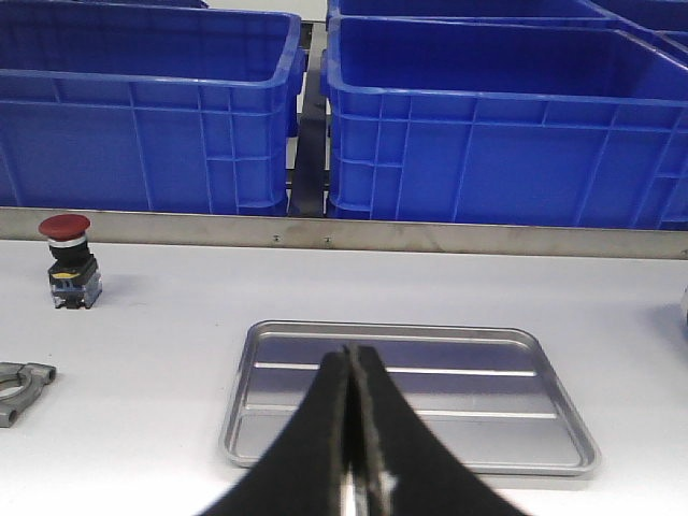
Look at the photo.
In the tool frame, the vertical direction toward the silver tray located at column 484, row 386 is down.
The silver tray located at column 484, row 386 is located 30.6 centimetres from the end effector's fingertips.
